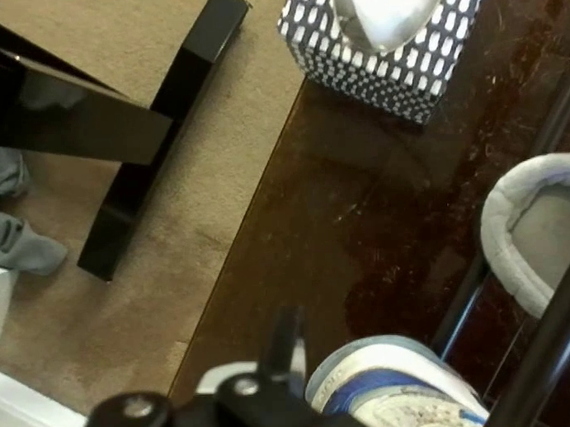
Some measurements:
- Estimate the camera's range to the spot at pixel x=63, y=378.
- Roughly 143.4 centimetres from the viewpoint.
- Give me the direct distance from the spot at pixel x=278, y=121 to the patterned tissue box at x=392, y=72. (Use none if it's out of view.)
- Somewhere around 94.6 centimetres.
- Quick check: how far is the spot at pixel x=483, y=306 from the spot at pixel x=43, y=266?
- About 114.3 centimetres, straight-line.
